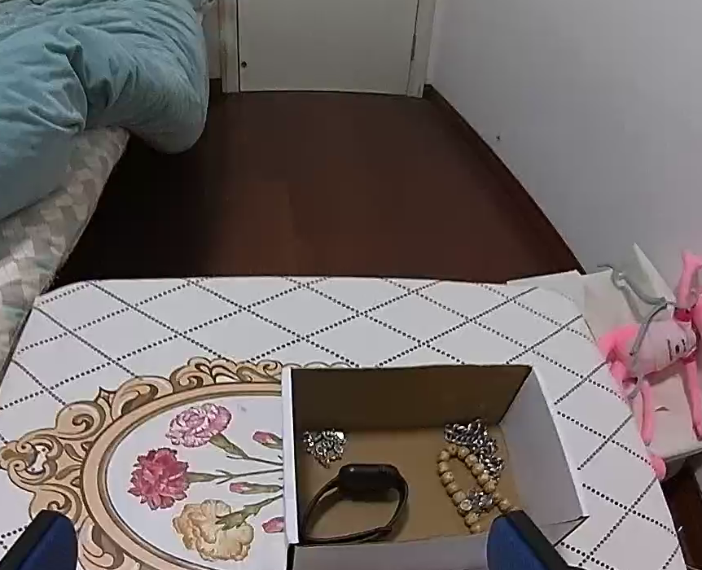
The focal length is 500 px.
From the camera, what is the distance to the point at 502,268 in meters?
1.339

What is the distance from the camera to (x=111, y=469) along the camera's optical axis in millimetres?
307

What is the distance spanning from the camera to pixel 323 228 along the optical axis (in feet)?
4.471

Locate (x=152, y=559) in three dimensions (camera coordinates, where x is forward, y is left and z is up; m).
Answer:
(0.263, 0.123, -0.172)

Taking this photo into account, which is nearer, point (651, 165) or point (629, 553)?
point (629, 553)

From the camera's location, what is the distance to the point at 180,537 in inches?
10.99

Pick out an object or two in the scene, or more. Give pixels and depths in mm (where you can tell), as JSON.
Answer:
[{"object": "silver chain", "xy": [474, 437]}, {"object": "black wristband", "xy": [354, 503], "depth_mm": 315}, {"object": "white cardboard box", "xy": [388, 561], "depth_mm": 251}, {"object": "beaded bracelet", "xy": [462, 487]}]

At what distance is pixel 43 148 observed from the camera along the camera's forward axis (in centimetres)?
48.5

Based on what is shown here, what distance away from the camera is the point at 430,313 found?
472 millimetres

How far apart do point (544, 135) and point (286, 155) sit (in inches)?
33.46

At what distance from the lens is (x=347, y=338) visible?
43.5cm

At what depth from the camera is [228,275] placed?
3.856ft

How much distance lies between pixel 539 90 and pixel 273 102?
1178 millimetres

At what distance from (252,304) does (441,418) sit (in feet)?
0.655

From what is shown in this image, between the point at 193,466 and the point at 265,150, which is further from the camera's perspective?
the point at 265,150

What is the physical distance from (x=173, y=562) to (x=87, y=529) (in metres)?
0.066

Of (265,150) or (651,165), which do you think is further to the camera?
(265,150)

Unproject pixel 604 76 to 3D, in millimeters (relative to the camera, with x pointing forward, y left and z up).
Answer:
(1046, -632, 532)
